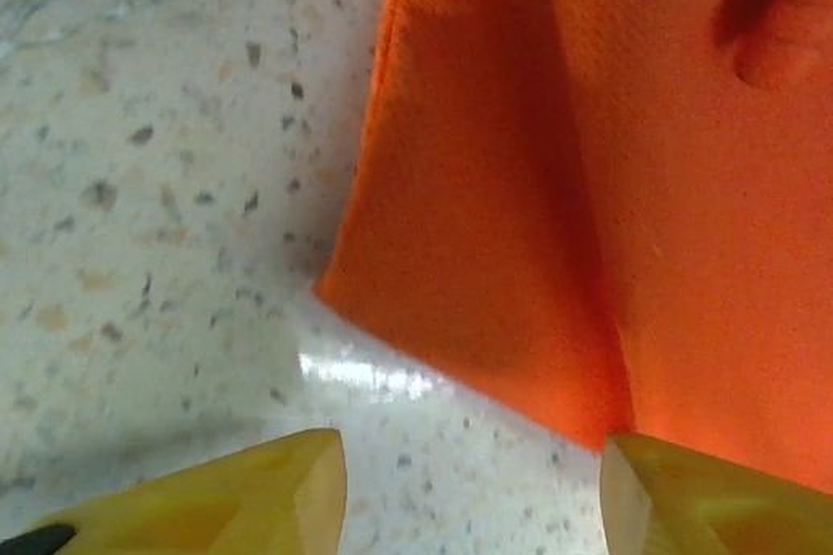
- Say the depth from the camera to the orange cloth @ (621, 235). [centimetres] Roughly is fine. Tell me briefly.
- Roughly 11 cm from the viewpoint.
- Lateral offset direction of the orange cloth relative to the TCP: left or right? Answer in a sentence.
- I'm going with right.
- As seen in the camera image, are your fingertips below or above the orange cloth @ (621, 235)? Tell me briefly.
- In the camera image, the fingertips are below the orange cloth @ (621, 235).
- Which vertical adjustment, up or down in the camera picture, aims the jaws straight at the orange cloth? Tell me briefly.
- Looks like up.
